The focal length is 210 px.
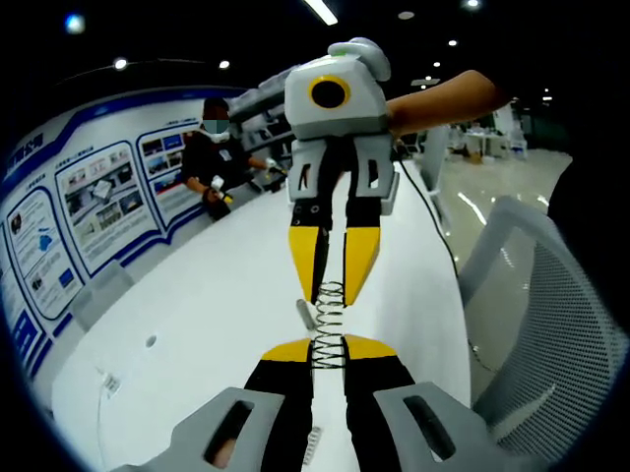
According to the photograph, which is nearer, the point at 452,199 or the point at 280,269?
the point at 280,269

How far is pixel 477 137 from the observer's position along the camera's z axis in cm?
337.2

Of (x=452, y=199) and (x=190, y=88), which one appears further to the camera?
(x=452, y=199)

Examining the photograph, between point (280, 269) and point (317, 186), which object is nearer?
point (317, 186)

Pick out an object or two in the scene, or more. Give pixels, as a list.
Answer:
- small coil spring (331,320)

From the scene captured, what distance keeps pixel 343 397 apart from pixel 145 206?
234.7cm

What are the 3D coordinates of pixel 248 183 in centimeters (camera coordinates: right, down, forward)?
(-58.0, -45.7, 154.4)

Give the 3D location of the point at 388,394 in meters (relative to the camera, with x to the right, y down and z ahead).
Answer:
(0.022, 0.052, 0.054)

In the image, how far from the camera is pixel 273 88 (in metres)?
1.96

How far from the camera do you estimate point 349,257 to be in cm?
11.9

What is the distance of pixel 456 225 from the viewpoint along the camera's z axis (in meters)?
2.02

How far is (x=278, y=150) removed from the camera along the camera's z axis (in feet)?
11.32

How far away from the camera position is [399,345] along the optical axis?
9.33 inches

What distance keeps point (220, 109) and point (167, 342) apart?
1449mm

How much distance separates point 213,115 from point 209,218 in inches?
60.45

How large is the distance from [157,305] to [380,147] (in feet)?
2.28

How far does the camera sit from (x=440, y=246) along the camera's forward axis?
39.9 centimetres

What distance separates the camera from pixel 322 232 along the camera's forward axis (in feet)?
0.44
